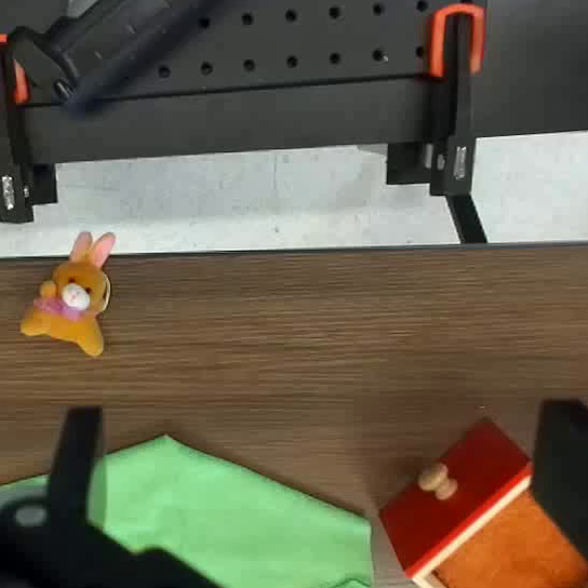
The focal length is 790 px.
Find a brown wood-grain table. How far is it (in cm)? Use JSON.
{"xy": [309, 335], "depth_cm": 59.4}
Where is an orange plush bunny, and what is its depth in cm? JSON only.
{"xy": [71, 307], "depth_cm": 54.4}
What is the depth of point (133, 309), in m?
0.574
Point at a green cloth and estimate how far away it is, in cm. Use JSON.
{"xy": [232, 529], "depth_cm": 63.4}
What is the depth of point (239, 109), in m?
0.499
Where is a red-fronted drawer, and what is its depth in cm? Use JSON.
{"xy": [470, 497], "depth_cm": 57.9}
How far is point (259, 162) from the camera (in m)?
1.140
